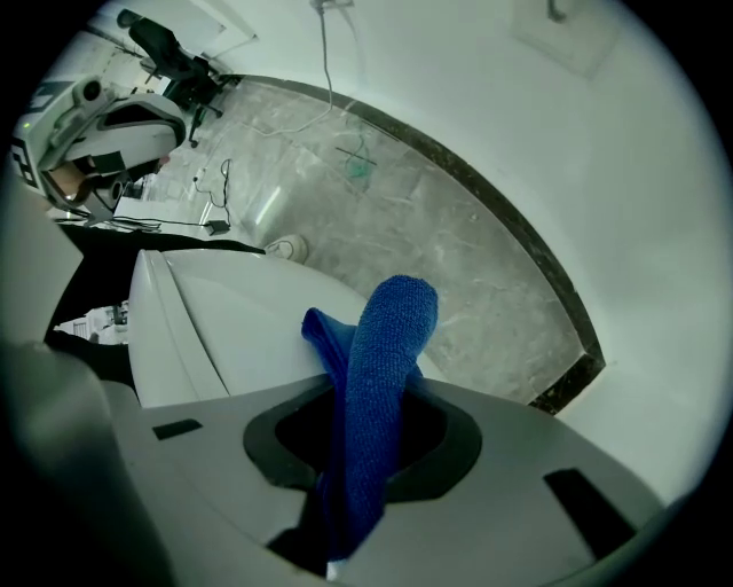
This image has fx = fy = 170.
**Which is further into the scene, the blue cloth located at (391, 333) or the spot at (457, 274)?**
The spot at (457, 274)

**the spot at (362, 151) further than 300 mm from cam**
Yep

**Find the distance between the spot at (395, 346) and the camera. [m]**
0.080 m

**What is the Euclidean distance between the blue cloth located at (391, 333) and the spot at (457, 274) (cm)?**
39.4 cm

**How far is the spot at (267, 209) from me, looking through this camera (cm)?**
57.5 cm

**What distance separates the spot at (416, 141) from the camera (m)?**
0.354 m

